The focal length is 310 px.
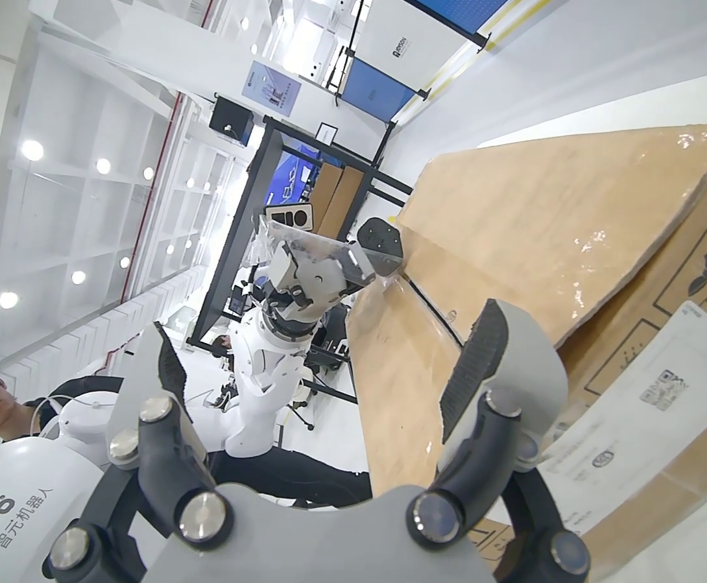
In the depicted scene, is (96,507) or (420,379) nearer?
(96,507)

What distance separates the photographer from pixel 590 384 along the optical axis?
0.136 metres

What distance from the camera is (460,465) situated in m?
0.065

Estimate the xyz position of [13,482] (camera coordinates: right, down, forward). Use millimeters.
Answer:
(-398, 224, 314)

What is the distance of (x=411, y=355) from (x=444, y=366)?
45 mm

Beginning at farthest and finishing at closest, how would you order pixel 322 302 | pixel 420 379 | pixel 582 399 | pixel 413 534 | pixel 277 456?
1. pixel 277 456
2. pixel 322 302
3. pixel 420 379
4. pixel 582 399
5. pixel 413 534

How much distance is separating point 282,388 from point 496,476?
428 mm

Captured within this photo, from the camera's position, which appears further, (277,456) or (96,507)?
(277,456)

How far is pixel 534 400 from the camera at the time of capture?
7.6cm

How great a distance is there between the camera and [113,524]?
2.50 inches

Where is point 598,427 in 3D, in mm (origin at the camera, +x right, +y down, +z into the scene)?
(115, 65, 148)

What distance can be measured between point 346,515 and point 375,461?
7.40 inches

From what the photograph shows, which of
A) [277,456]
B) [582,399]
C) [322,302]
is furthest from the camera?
[277,456]

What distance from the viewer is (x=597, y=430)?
5.84 inches

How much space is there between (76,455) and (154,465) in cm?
49.9

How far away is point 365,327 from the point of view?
35.7 cm

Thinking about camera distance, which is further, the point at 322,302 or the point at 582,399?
the point at 322,302

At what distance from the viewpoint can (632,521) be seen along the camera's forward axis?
184 millimetres

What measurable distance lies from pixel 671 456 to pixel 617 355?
9.1cm

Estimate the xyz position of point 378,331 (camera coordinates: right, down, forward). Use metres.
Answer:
(0.024, 0.047, 0.321)

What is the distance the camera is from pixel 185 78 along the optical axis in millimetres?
3175

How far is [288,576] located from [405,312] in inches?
9.47

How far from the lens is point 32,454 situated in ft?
1.168
